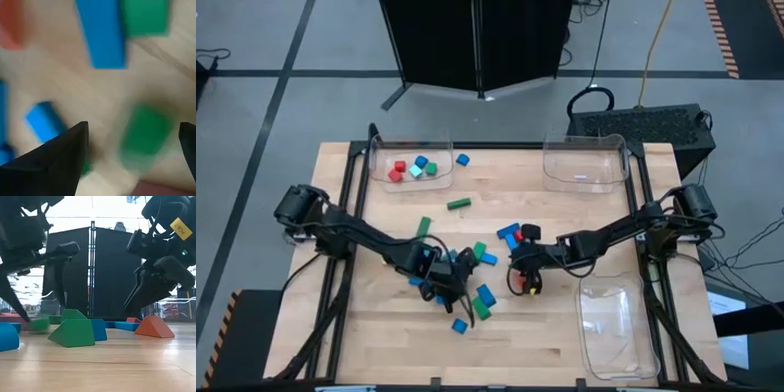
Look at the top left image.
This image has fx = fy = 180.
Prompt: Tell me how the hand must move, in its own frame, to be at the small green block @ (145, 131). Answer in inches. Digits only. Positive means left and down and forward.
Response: [-0.3, 0.2, 0.3]

